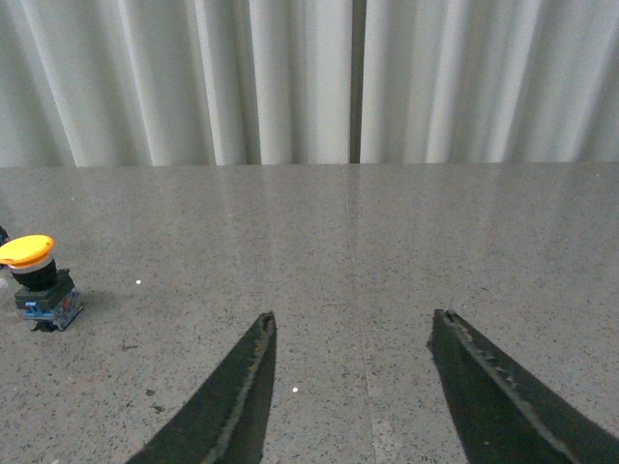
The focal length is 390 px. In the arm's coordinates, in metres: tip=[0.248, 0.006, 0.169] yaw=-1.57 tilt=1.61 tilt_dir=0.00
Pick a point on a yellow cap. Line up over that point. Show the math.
Yellow cap: at (29, 250)
Where the gripper would land: below the image
Offset right in the image ≈ -0.228 m
Offset up in the image ≈ 0.178 m
Image right, in the arm's axes = (cos(yaw), sin(yaw)) = (cos(-1.57), sin(-1.57)) = (0.001, -1.000)
Image up, in the arm's axes = (-sin(yaw), cos(yaw)) = (1.000, 0.001)
Move = offset right × image right + offset up × image up = -0.228 × (0.001, -1.000) + 0.178 × (1.000, 0.001) = (0.178, 0.228) m
Goal = tip + move = (0.248, 0.006) + (0.178, 0.228) = (0.426, 0.234) m
Distance to move = √(0.178² + 0.228²) = 0.289 m
Lined up to begin with (within 0.02 m)? 0.289 ≥ 0.02, so no
